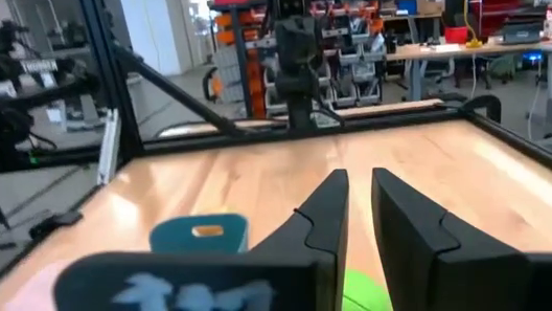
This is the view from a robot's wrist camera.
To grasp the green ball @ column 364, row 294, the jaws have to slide right.
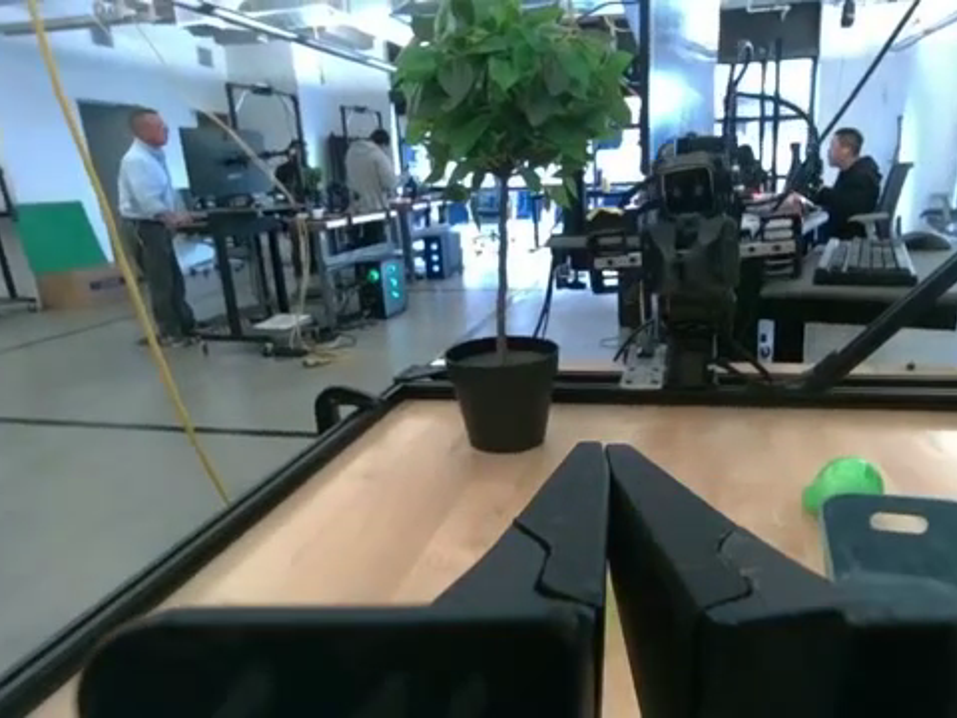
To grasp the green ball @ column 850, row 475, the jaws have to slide right.
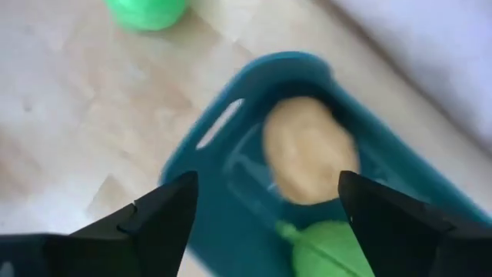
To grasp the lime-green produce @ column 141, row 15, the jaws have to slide left.
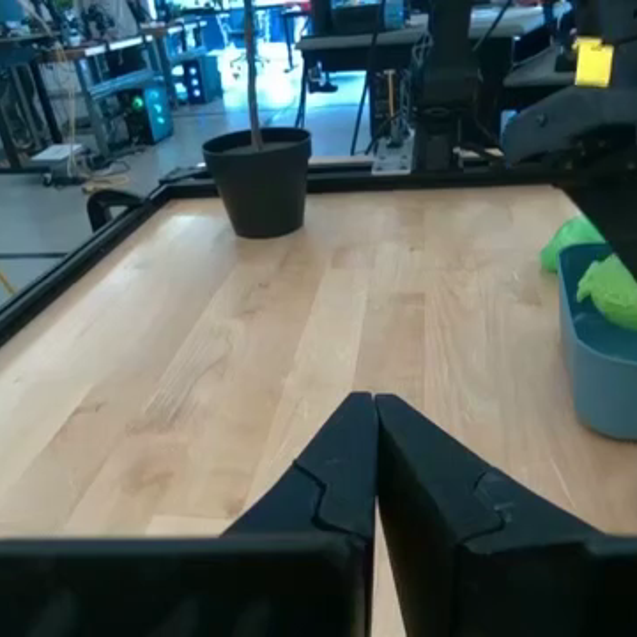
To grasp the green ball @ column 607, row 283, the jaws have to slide right.
